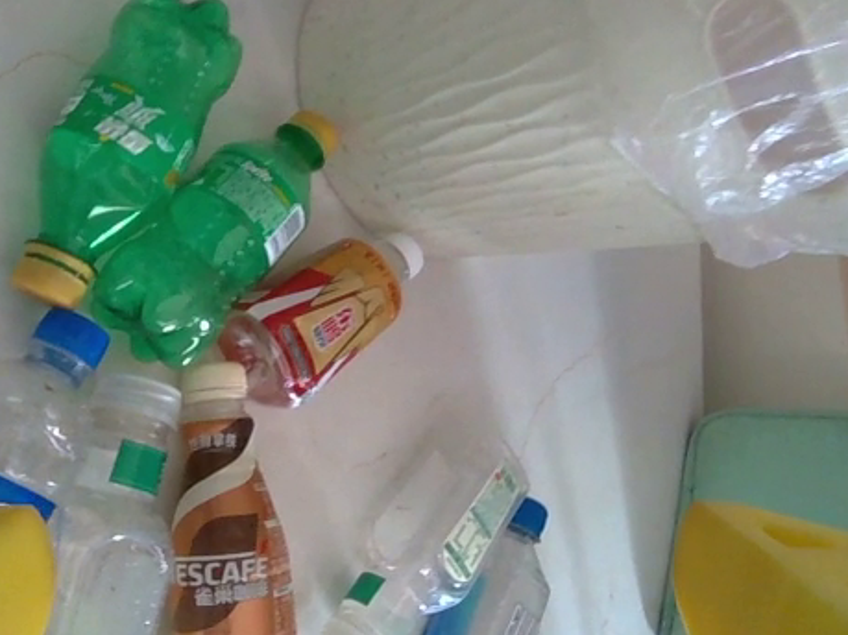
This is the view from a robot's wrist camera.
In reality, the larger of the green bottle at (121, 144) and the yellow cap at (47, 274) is the green bottle.
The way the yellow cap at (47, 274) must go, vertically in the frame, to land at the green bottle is up.
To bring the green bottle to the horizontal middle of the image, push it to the right.
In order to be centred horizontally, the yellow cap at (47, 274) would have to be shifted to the right.
